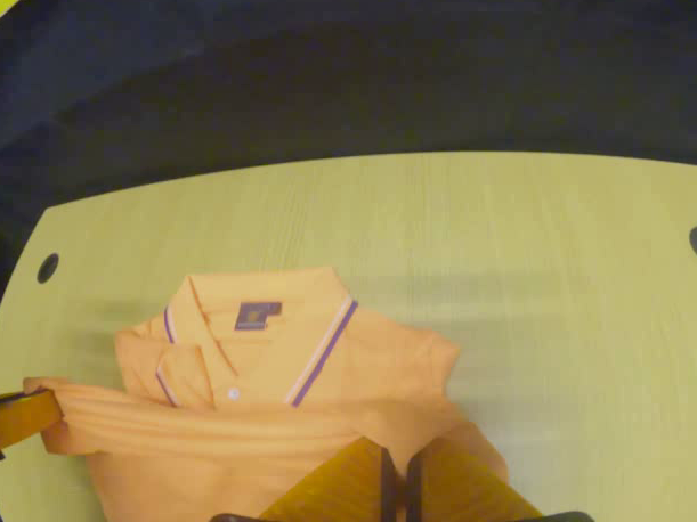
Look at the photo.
pixel (616,82) depth: 27.0 centimeters
distance from camera to pixel (593,46): 24.2 centimeters
pixel (157,152)–pixel (616,82) distance: 58.2 centimeters
Euclidean pixel (598,415)–pixel (170,213): 52.7 centimeters
depth to pixel (591,418): 20.5 centimeters
Euclidean pixel (591,418)–pixel (558,416): 2.8 centimeters
